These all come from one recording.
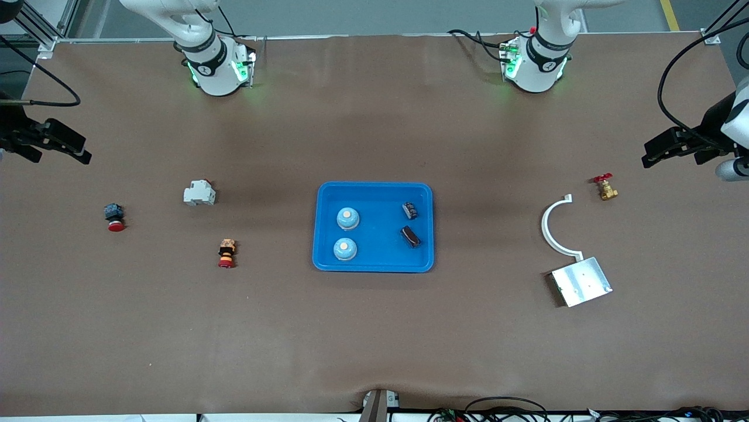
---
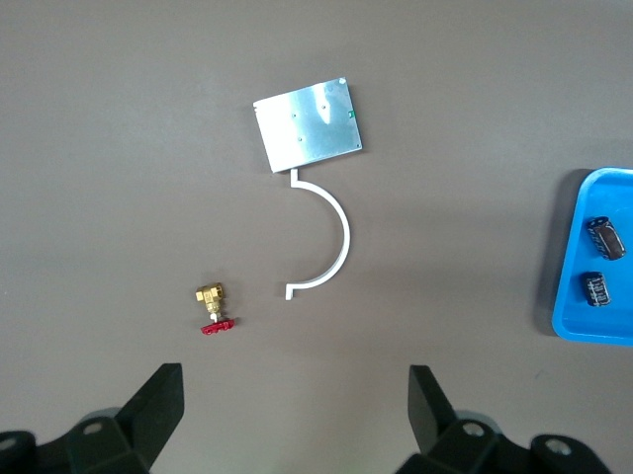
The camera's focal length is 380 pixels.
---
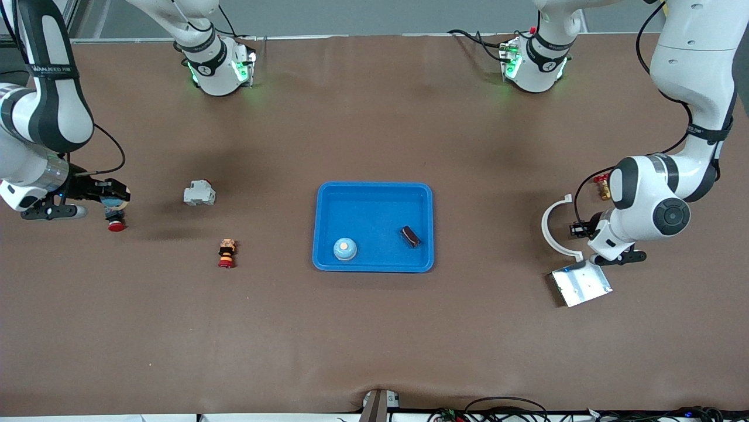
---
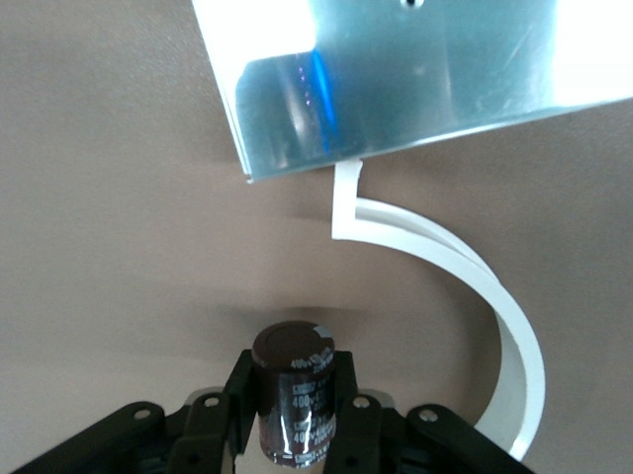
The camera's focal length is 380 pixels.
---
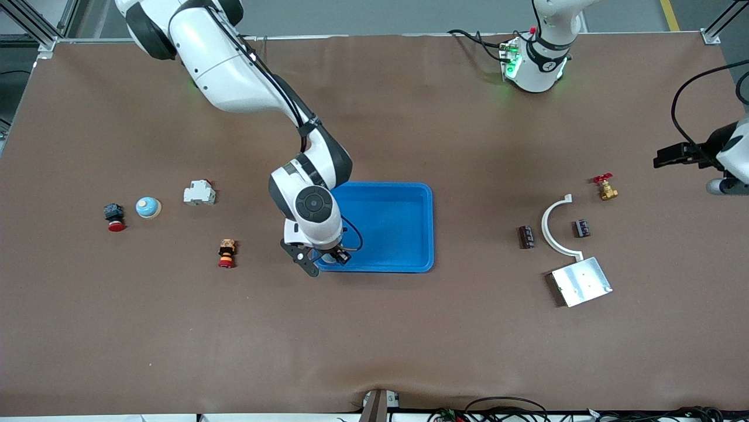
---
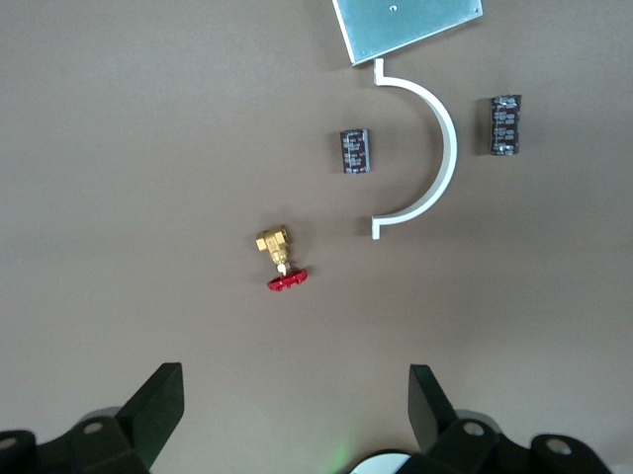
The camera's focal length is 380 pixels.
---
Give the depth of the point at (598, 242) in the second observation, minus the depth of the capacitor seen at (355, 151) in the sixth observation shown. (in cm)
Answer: 14.5 cm
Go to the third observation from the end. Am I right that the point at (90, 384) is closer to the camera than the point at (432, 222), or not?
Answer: No
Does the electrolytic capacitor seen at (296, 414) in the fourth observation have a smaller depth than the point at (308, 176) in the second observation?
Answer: Yes
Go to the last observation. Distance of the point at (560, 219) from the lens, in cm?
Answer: About 47.1 cm
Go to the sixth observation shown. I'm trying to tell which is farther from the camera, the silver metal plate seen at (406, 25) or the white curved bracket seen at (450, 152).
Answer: The white curved bracket
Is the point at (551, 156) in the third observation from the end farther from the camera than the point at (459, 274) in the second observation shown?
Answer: No
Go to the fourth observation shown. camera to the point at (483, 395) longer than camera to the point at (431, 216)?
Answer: Yes
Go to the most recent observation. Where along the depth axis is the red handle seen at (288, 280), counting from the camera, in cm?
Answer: About 46.5 cm
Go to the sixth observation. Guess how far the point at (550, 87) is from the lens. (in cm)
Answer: About 41.7 cm
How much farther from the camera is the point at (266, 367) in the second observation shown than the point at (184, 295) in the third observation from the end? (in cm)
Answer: 46.9 cm
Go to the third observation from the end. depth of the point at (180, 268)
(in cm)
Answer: About 16.2 cm
